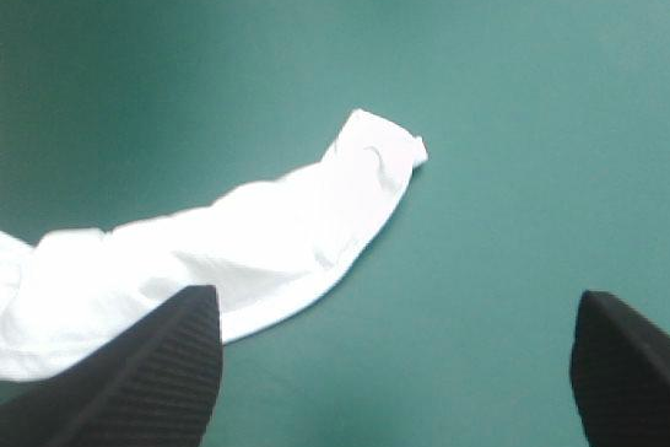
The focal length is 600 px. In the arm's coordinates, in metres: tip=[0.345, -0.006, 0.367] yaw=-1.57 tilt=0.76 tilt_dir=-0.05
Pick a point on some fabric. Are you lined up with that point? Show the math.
Fabric: pixel (276, 242)
Spot straight below the gripper: (367, 395)
Offset right in the picture: about -0.065 m
Offset up in the picture: about 0.095 m
Picture right, in the arm's axes = (cos(yaw), sin(yaw)) = (cos(-1.57), sin(-1.57)) = (0.001, -1.000)
Picture up, in the arm's axes = (-sin(yaw), cos(yaw)) = (1.000, 0.001)
Move = offset right * picture right + offset up * picture up = -0.065 * (0.001, -1.000) + 0.095 * (1.000, 0.001) = (0.095, 0.065) m
Target = tip + move = (0.345, -0.006) + (0.095, 0.065) = (0.440, 0.059) m
Length of the move = sqrt(0.095^2 + 0.065^2) = 0.115 m
Lined up (within 0.02 m)? 0.115 >= 0.02, so no
